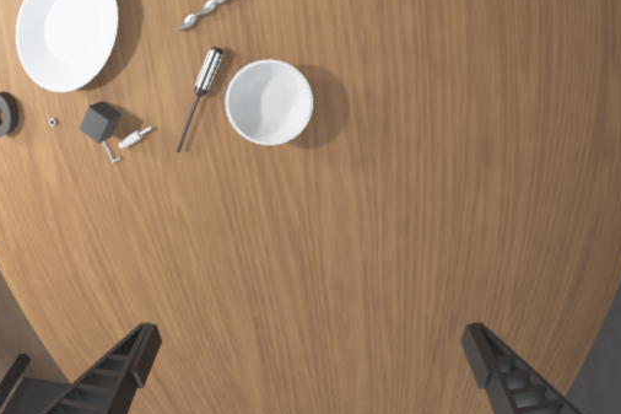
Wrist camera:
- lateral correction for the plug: Left: 0.21 m.
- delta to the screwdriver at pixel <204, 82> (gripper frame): Left: 0.11 m / up: 0.04 m / forward: 0.31 m.
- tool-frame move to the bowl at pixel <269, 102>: Left: 0.05 m / up: 0.01 m / forward: 0.32 m.
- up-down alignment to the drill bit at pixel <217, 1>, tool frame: Up: 0.12 m.
